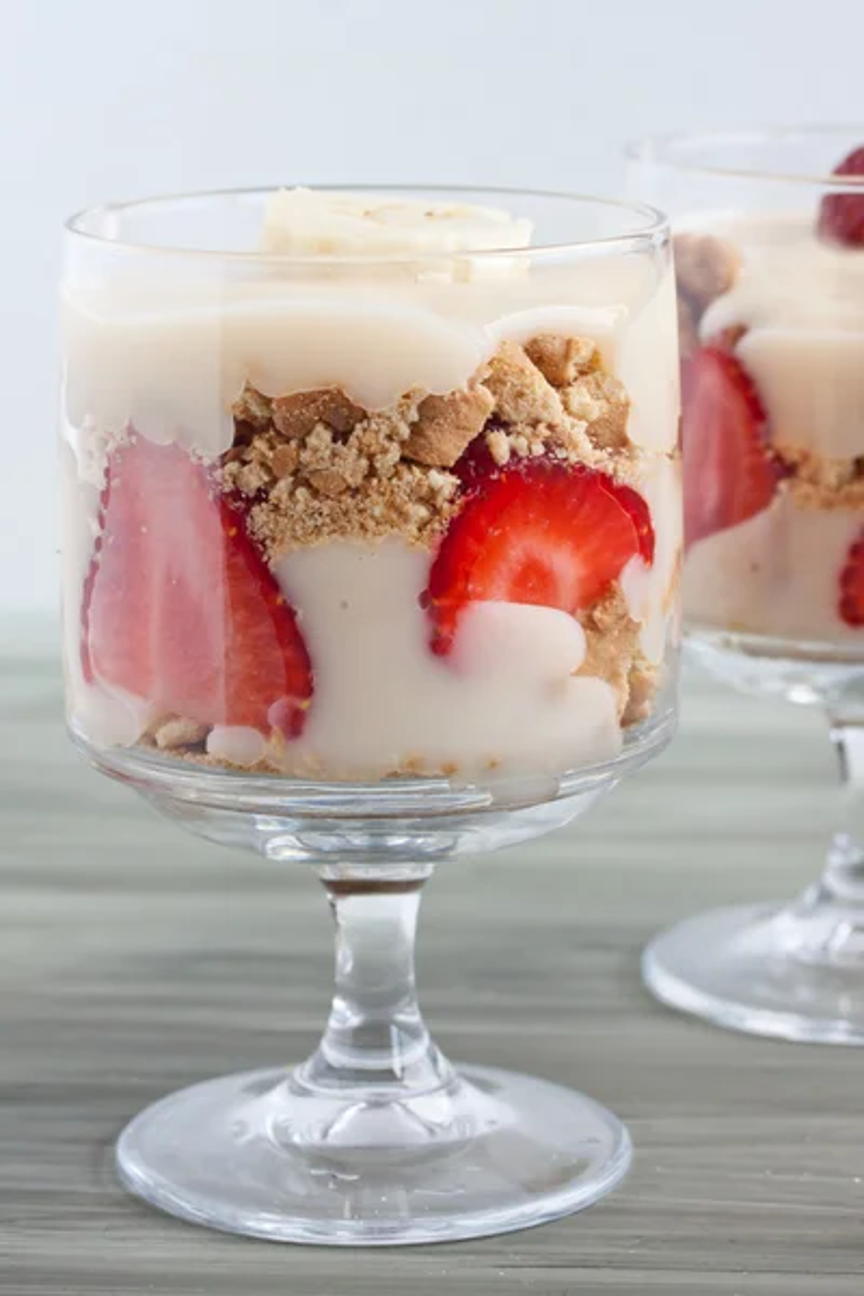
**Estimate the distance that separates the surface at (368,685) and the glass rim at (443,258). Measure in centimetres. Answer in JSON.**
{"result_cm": 5.2}

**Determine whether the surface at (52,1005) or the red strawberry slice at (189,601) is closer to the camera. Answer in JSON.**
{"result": "red strawberry slice at (189,601)"}

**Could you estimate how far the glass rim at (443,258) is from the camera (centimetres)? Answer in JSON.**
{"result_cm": 48.2}

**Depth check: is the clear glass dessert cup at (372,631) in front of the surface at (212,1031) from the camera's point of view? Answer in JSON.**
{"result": true}

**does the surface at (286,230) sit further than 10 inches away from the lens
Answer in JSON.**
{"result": true}

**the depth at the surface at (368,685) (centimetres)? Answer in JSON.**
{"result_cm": 49.1}

